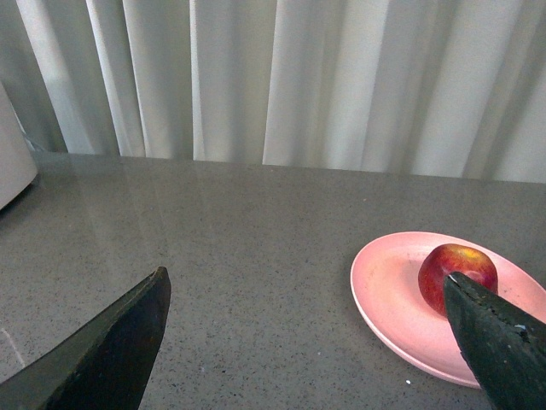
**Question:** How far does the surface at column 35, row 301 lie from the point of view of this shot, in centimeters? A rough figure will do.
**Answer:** It's roughly 41 cm from the lens.

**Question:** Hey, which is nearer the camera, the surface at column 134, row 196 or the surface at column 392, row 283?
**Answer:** It's the surface at column 392, row 283.

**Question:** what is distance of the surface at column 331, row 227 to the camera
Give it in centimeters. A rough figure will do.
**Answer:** About 54 cm.

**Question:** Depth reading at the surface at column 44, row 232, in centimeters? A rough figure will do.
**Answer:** The depth is 52 cm.

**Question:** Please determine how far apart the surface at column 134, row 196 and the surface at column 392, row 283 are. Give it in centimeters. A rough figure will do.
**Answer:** My estimate is 46 cm.

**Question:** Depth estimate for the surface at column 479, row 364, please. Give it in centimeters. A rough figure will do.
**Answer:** Approximately 8 cm.

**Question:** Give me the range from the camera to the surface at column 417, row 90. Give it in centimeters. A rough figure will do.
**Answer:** Looks like 63 cm.

